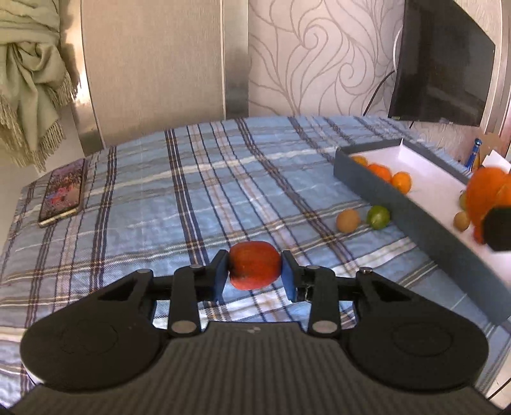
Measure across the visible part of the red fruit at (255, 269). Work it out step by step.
True span ≈ 2.9 cm
Opposite edges: (254, 241), (257, 289)
Apparent span = √((257 − 254)² + (289 − 241)²) = 48 px
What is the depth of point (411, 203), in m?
0.209
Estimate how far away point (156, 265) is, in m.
0.201
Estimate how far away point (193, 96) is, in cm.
46.1
